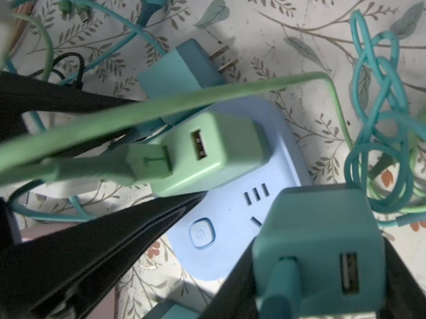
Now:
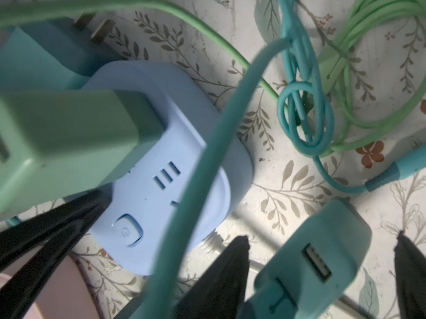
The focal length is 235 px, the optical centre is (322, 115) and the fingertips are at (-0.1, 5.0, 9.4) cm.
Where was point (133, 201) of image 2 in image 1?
[217, 209]
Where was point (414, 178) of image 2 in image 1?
out of view
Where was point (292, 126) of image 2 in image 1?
[365, 180]
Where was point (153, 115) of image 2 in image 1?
[267, 144]
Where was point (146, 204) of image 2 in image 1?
[228, 214]
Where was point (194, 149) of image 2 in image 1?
[287, 178]
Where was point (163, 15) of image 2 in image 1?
[275, 66]
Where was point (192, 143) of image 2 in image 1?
[287, 173]
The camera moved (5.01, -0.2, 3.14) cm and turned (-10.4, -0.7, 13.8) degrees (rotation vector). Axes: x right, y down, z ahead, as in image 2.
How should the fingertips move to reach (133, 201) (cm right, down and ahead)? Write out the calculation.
Match in image 1: (217, 209)
Lens distortion: small
Corrected for the turn = (217, 209) rotated by (10.4, 0.7, -13.8) degrees = (245, 182)
Disparity in x = 245 - 133 = 112 px
Pixels from centre = 245 - 322 = -77 px
Depth = (focal length * move right - pixels from centre * move ahead) / disparity = (235 * 5.01 - (-77) * 3.14) / 112 = (1177.35 - (-241.78)) / 112 = 1419.13 / 112 = 12.7 cm
Right of the camera ~ -10.2 cm
Down from the camera ~ 4.4 cm
Offset = (right, down, depth) - fingertips = (-10.2, 4.4, 12.7) - (-0.1, 5.0, 9.4) = (-10.1, -0.6, 3.3) cm
Between the fingers? no
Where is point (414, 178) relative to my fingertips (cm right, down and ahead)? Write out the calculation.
Match in image 1: out of view, so can't triangulate
Depth by eye ~ 13.1 cm
Right of the camera ~ 5.2 cm
Down from the camera ~ 3.3 cm
Offset = (right, down, depth) - fingertips = (5.2, 3.3, 13.1) - (-0.1, 5.0, 9.4) = (5.3, -1.7, 3.7) cm
Between the fingers? no
